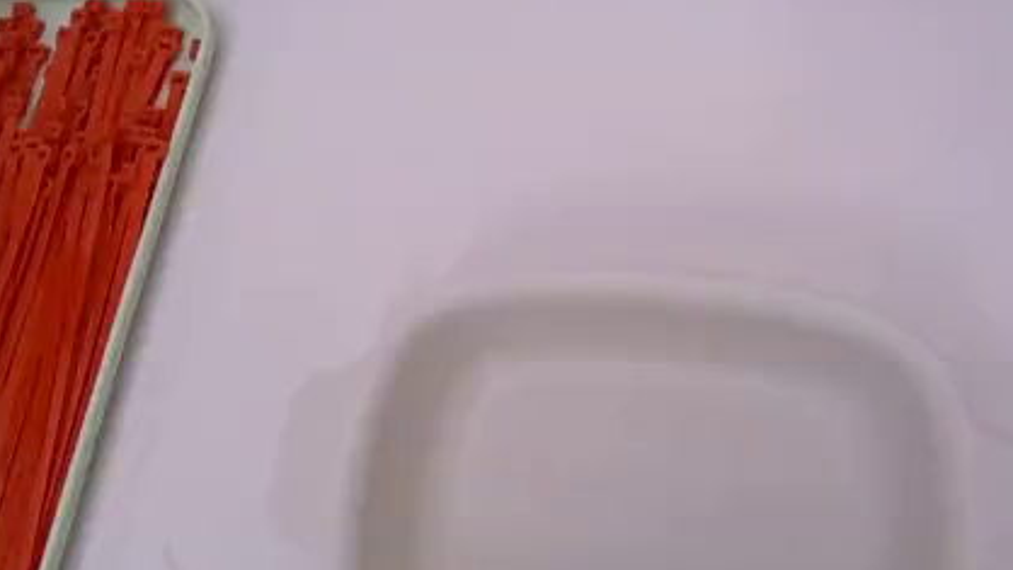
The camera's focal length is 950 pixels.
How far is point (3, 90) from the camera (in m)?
0.437
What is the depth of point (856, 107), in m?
0.362
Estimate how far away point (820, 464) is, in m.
0.316
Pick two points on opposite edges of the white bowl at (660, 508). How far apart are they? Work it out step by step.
Physical span ≈ 18.6 cm
Edge pixels: (366, 446), (966, 561)
Span in the image = sqrt((966 - 366)^2 + (561 - 446)^2) = 611 px
